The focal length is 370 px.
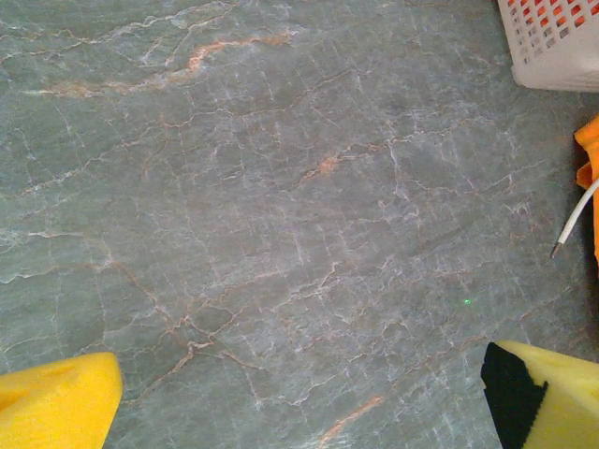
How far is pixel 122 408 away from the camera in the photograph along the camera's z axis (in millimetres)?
192

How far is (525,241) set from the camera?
33.9cm

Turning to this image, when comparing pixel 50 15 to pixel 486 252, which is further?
pixel 486 252

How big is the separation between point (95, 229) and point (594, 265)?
45.5cm

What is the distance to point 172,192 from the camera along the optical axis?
22.1cm

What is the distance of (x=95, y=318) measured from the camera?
7.64 inches

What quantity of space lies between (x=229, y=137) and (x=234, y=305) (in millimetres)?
108

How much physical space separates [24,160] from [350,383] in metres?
0.234

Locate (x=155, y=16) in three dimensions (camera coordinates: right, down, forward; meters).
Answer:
(-0.090, -0.135, 0.235)

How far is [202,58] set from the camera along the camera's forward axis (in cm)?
24.3

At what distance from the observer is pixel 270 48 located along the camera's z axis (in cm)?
26.6

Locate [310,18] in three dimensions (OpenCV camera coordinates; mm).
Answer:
(12, -161, 285)

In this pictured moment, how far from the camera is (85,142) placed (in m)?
0.207

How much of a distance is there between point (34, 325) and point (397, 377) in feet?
0.740

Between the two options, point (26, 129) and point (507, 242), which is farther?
point (507, 242)

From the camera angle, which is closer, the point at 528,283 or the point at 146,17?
the point at 146,17

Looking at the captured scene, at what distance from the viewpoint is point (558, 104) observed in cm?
39.7
